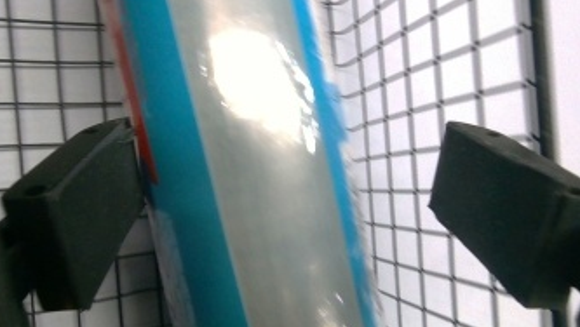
Operator: When you look at this picture and think about how far things are from the camera, which would you say is nearer, the spot at <112, 66> or the spot at <458, 4>?
1) the spot at <112, 66>
2) the spot at <458, 4>
Robot: 1
Operator: The spot at <30, 51> further away than the spot at <368, 110>?
1) Yes
2) No
Robot: 2
Operator: Estimate depth: the spot at <438, 300>.
1) 17 centimetres
2) 7 centimetres
3) 5 centimetres
4) 11 centimetres
Robot: 1
Operator: The spot at <438, 300> and the spot at <70, 86>: distance?
1) 10 centimetres
2) 17 centimetres
3) 6 centimetres
Robot: 2
Operator: In this picture, how far from the camera is the spot at <70, 86>?
1) 6 centimetres
2) 11 centimetres
3) 4 centimetres
4) 20 centimetres
Robot: 2
